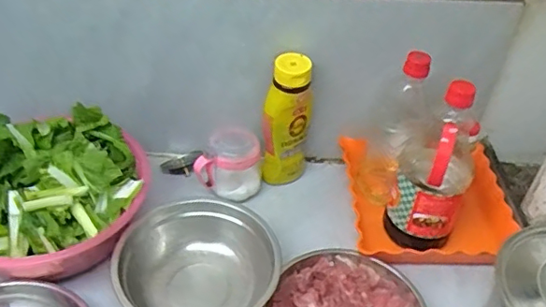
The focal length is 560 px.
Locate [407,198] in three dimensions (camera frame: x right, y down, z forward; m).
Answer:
(0.190, 0.064, 0.786)

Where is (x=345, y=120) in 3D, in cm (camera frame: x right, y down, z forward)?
(12.3, -5.6, 94.0)

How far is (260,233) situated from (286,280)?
0.240ft

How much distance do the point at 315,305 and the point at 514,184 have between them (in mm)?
457

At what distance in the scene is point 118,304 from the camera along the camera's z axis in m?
0.745

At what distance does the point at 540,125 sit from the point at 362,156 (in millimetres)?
312

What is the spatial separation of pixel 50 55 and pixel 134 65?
0.131 meters

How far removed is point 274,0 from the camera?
2.611ft

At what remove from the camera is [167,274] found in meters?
0.759

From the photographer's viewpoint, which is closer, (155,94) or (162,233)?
(162,233)

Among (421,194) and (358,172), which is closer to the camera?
(421,194)

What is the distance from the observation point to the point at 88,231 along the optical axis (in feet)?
2.397

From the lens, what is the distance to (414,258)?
78.4 centimetres

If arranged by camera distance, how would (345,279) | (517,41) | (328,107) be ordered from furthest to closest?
(328,107) > (517,41) > (345,279)

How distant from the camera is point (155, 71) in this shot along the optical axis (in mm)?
934

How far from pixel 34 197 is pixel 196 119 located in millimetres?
359

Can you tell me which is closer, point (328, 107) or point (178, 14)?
point (178, 14)

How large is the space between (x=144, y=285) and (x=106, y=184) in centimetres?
14.6

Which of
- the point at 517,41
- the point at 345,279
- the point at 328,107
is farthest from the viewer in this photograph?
the point at 328,107

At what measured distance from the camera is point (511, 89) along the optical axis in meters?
0.896

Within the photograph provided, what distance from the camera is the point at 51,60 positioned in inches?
35.40

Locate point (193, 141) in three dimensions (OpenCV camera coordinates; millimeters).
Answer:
(-148, -22, 1041)

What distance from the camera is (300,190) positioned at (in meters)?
0.936
